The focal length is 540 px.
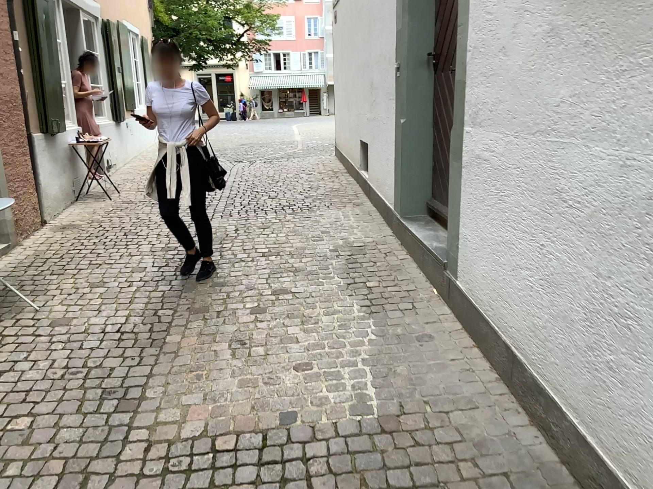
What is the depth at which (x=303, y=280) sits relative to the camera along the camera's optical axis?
3770mm

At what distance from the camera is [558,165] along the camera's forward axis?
1896 mm

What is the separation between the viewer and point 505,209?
238 cm

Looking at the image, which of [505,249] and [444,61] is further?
[444,61]

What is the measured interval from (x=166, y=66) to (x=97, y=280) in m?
1.58

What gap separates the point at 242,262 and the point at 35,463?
227 cm

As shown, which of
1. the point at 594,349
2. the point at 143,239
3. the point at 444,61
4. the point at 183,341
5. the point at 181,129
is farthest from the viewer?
the point at 143,239

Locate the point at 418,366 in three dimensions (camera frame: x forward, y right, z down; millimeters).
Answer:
(2619, 469, 589)

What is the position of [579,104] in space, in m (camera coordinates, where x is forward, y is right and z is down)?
(1.75, 0.83, -0.45)

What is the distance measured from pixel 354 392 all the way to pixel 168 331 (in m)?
1.24

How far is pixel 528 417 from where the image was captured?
219 cm

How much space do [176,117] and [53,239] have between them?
2.05 meters

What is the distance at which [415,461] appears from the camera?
78.7 inches

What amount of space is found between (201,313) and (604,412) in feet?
7.56

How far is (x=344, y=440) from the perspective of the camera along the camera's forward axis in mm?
2133

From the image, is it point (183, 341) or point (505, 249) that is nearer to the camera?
point (505, 249)

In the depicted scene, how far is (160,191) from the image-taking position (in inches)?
149

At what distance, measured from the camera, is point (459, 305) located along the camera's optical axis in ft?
9.79

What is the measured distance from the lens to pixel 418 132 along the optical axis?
4.41 m

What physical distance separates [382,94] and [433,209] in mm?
1321

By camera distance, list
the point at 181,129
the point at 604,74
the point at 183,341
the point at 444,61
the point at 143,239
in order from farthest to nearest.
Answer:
the point at 143,239
the point at 444,61
the point at 181,129
the point at 183,341
the point at 604,74

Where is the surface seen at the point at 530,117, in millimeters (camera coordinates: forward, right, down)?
(2092, 807, -492)
